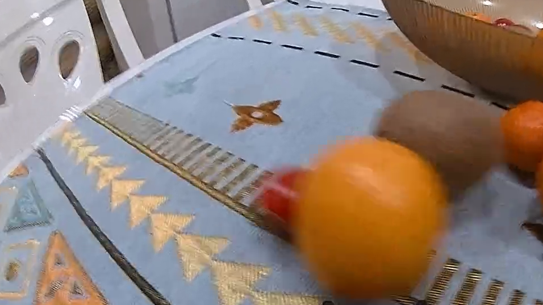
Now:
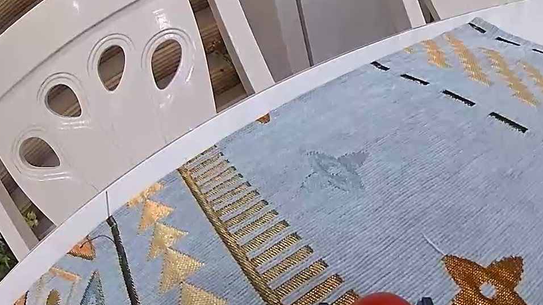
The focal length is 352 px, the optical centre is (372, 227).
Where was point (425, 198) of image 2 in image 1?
[227, 88]
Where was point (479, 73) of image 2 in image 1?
[282, 27]
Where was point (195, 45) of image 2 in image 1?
[90, 44]
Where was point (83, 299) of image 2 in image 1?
[21, 195]
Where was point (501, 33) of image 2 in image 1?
[311, 3]
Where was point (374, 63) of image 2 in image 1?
[212, 34]
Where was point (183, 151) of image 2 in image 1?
[86, 104]
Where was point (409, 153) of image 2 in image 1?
[223, 73]
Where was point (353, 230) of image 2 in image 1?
[185, 109]
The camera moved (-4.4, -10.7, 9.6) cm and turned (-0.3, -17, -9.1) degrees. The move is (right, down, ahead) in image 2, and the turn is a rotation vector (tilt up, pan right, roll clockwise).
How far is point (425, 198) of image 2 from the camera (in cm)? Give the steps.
Match in image 1: (227, 88)
Lens distortion: too large to triangulate
Depth ≈ 16.7 cm
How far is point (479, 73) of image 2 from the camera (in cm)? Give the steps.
Match in image 1: (282, 27)
Lens distortion: too large to triangulate
Depth ≈ 24.3 cm
